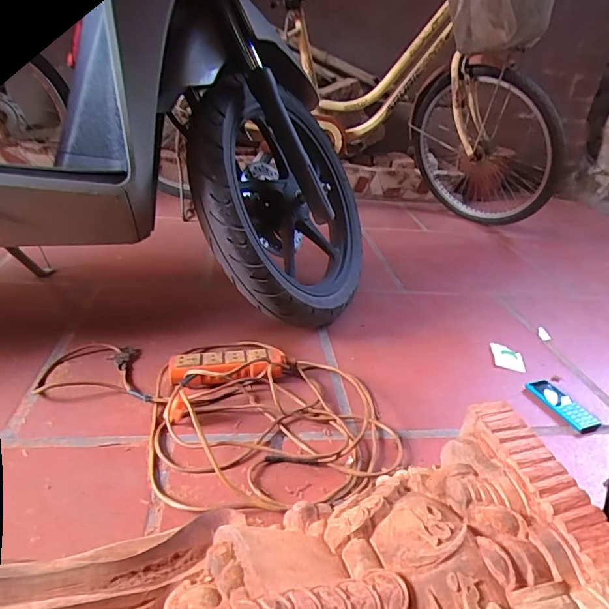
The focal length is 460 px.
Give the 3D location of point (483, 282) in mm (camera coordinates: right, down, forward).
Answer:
(530, -67, 1352)

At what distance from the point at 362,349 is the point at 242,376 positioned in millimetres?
281

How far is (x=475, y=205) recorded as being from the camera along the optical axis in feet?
6.506

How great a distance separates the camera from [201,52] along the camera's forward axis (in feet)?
2.601

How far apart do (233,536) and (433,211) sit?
1.879 m

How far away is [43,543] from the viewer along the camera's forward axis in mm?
532

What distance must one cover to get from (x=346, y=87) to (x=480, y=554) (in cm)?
196.8

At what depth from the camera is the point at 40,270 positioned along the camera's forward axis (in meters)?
1.052

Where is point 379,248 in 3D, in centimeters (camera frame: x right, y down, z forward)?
(23.7, -17.7, 145.0)

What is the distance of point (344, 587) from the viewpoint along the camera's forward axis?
31.7cm

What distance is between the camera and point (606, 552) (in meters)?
0.340

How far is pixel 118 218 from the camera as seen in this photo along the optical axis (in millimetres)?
706

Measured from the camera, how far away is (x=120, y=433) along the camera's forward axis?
68.7cm

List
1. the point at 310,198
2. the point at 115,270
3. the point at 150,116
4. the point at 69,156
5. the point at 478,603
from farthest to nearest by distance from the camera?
the point at 115,270 → the point at 310,198 → the point at 69,156 → the point at 150,116 → the point at 478,603

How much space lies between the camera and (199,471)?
0.640 metres

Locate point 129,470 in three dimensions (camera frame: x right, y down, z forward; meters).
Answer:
(-0.243, 0.230, 0.633)

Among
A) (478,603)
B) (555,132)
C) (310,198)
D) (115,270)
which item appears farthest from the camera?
(555,132)

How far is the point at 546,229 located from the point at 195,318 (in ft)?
4.954

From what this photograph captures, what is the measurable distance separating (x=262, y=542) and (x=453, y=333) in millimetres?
795

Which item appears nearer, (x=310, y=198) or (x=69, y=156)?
(x=69, y=156)

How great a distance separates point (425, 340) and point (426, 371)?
0.114 meters

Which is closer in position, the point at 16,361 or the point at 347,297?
the point at 16,361

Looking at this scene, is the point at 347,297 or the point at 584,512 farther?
the point at 347,297
